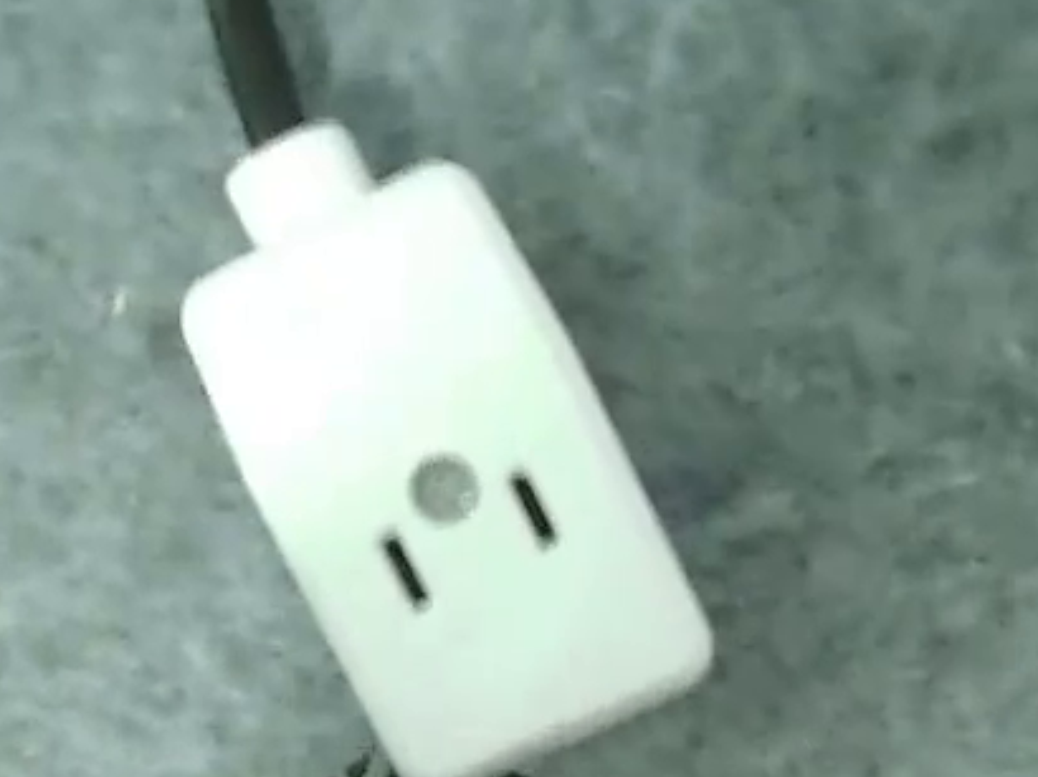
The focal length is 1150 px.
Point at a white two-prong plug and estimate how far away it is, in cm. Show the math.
Position in the image: (520, 661)
Endpoints: (278, 143), (569, 742)
Apparent size = √((569 - 278)² + (742 - 143)²) = 666 px
Actual size ≈ 5.5 cm
Distance = focal length × actual size / apparent size = 1150 × 5.5 / 666 = 9.5 cm
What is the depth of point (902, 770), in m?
0.141
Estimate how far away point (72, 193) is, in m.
0.120
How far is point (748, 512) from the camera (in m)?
0.132
